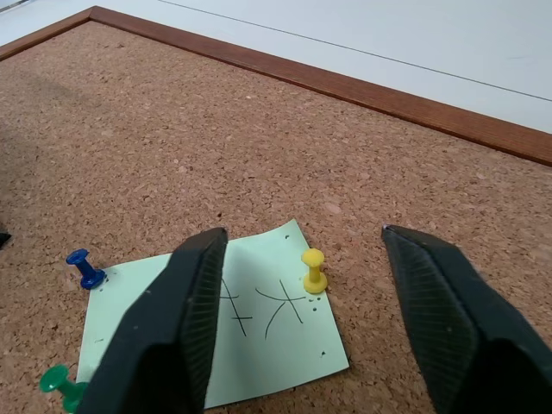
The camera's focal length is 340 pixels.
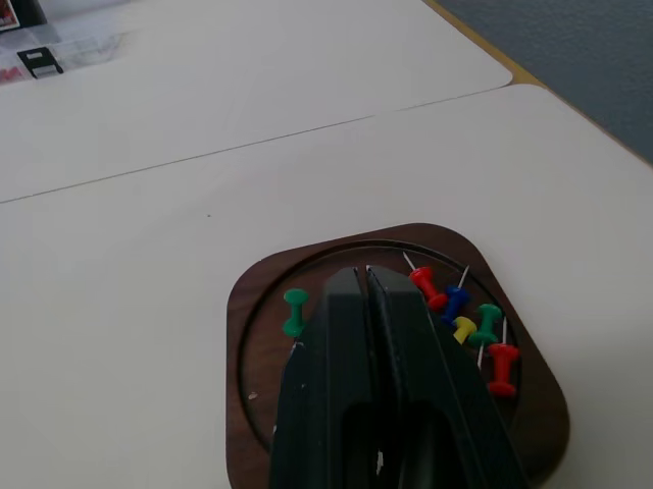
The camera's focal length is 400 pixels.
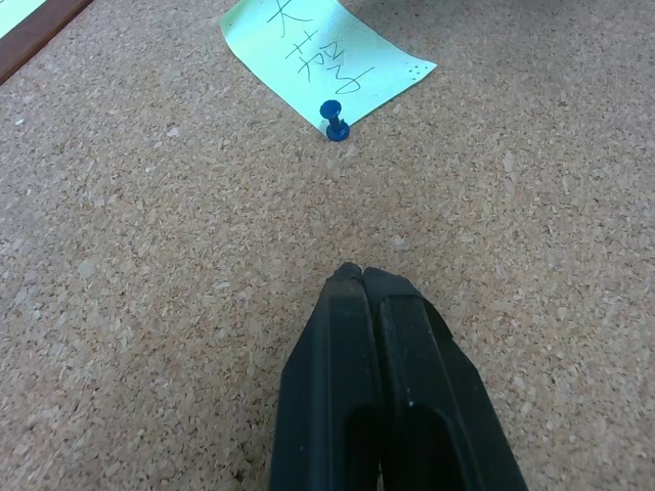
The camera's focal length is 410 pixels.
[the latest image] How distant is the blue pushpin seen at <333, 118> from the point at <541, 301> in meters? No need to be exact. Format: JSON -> {"value_m": 0.08}
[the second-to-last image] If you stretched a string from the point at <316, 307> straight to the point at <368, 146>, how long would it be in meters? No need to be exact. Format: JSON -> {"value_m": 0.17}
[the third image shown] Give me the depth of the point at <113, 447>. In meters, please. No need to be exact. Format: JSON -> {"value_m": 0.09}
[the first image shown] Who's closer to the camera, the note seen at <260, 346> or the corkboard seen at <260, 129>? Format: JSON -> {"value": "note"}
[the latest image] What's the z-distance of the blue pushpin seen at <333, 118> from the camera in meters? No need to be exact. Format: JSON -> {"value_m": 0.12}
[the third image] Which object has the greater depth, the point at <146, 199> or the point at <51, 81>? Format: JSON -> {"value": "point at <51, 81>"}
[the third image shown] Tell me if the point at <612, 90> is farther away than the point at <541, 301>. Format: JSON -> {"value": true}
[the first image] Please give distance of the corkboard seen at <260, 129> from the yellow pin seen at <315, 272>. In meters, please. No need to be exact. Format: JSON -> {"value_m": 0.08}
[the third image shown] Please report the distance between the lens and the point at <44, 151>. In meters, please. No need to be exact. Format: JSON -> {"value_m": 0.13}
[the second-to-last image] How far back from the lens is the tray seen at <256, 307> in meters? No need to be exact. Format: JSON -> {"value_m": 0.15}
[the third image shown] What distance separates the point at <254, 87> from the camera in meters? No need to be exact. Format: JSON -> {"value_m": 0.15}
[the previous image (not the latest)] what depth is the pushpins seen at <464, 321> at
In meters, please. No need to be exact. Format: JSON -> {"value_m": 0.14}
